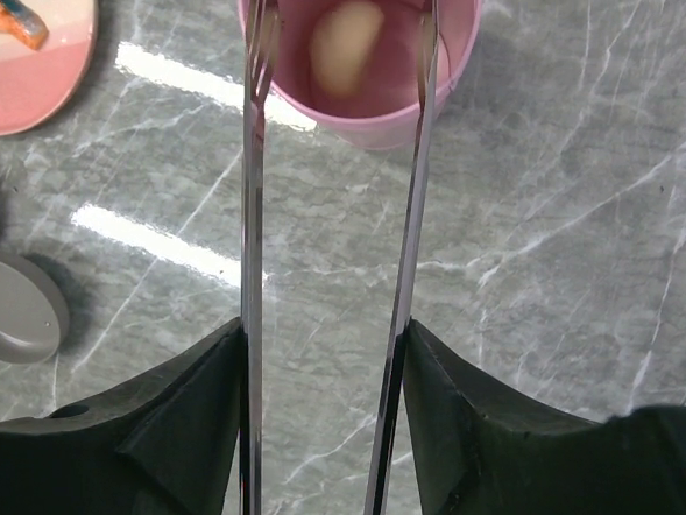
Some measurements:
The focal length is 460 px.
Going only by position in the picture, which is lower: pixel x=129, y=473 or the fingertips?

pixel x=129, y=473

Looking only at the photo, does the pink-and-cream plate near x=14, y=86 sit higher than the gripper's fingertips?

yes

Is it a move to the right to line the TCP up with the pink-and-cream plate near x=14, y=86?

no

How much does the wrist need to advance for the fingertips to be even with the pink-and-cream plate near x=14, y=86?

275 millimetres

